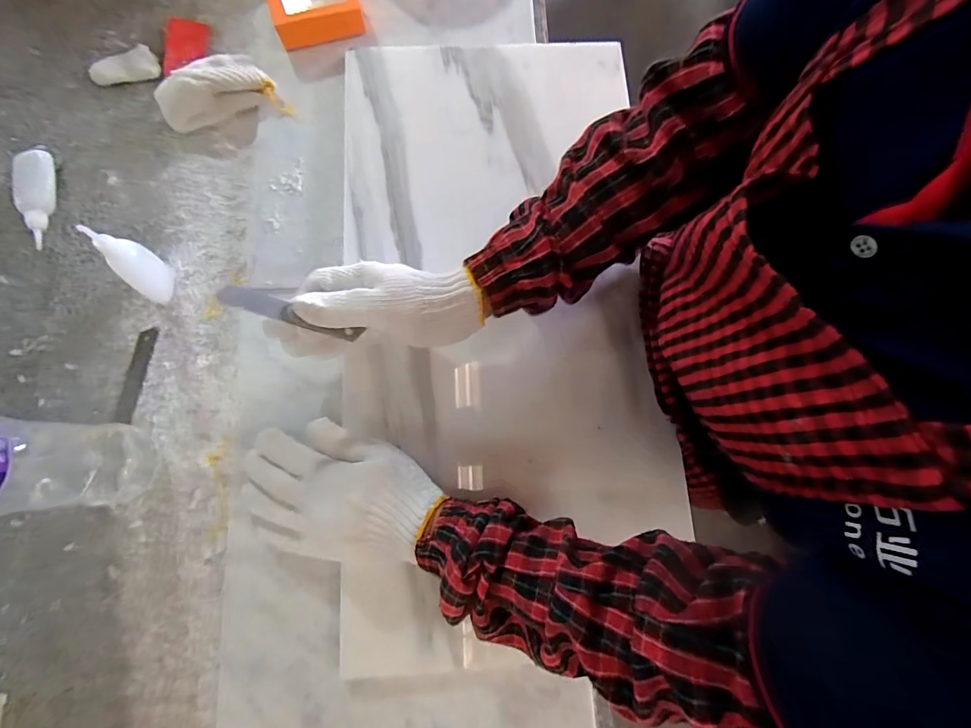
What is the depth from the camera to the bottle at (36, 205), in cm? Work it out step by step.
Opposite edges: (37, 148), (37, 249)
Physical span across the view ≈ 10.1 cm
Span in pixels = 249 - 148 = 101 px
Focal length ≈ 410 px
Distance = focal length × physical span / span in pixels = 410 × 10.1 / 101 = 41.0 cm
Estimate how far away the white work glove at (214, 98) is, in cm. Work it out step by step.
Opposite edges: (158, 105), (275, 83)
Physical span across the view ≈ 12.5 cm
Span in pixels = √((275 - 158)² + (105 - 83)²) = 119 px
Distance = focal length × physical span / span in pixels = 410 × 12.5 / 119 = 43.1 cm
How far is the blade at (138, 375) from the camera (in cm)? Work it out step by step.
Opposite edges: (150, 327), (121, 423)
Physical span across the view ≈ 9.5 cm
Span in pixels = √((150 - 121)² + (423 - 327)²) = 100 px
Distance = focal length × physical span / span in pixels = 410 × 9.5 / 100 = 39.0 cm
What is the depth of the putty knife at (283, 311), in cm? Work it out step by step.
Opposite edges: (220, 288), (364, 329)
Physical span across the view ≈ 11.0 cm
Span in pixels = √((364 - 220)² + (329 - 288)²) = 150 px
Distance = focal length × physical span / span in pixels = 410 × 11.0 / 150 = 30.1 cm
